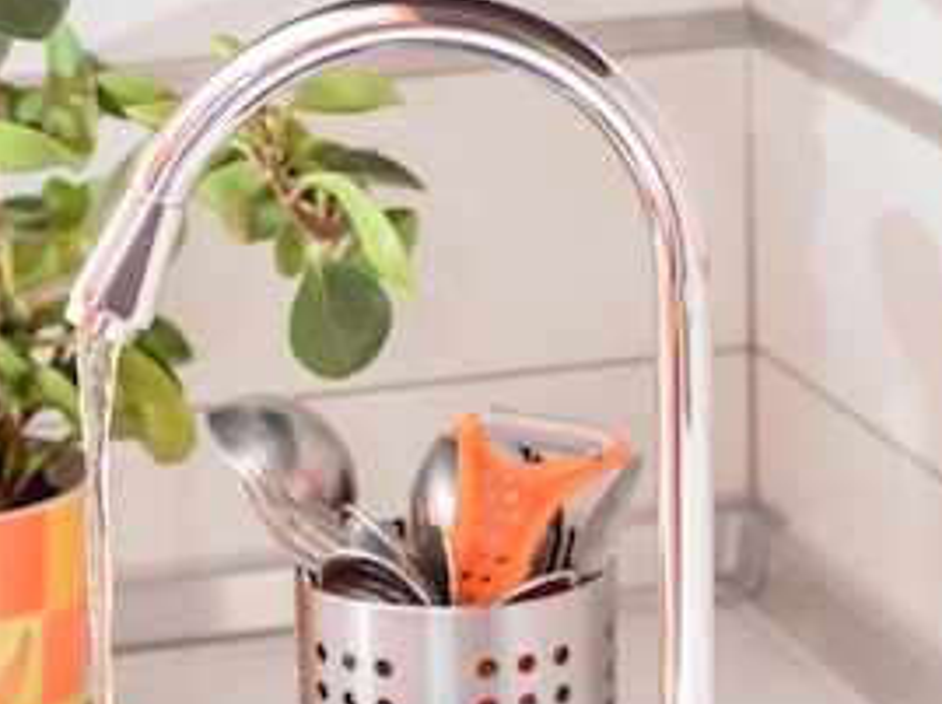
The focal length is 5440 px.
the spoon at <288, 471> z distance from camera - 2.10 meters
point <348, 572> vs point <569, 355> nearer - point <348, 572>
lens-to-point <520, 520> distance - 2.06 meters
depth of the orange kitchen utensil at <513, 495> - 2.06 meters
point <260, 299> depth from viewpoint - 2.34 meters
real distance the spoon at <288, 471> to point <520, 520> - 0.10 meters
